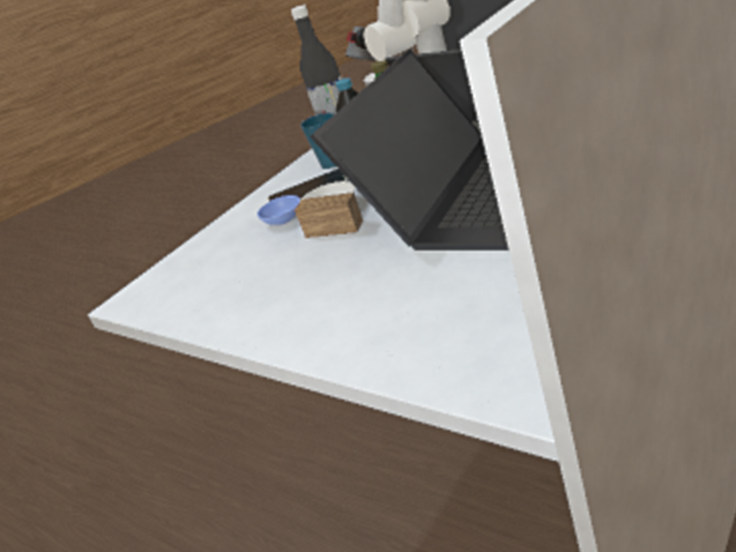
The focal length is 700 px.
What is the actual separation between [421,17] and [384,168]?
0.632 metres

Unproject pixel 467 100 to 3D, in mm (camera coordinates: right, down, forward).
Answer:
(197, -345, 1353)

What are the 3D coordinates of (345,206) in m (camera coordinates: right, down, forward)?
(-0.035, -0.113, 1.131)

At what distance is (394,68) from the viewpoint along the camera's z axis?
1.191m

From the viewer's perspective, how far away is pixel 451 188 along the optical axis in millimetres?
1160

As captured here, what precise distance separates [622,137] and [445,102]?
0.619 meters

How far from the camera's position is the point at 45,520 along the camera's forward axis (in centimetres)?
189.7

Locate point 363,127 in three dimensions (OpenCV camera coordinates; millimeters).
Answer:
(-5, -232, 1079)

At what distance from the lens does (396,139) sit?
111.8cm

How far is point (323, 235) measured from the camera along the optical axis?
1178mm

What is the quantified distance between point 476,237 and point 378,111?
27.5 centimetres

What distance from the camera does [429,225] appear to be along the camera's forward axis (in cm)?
107.8

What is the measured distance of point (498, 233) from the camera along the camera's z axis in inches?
39.28

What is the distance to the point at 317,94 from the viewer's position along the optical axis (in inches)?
55.69

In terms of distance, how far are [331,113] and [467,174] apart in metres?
0.363

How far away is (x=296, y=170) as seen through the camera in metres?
1.472
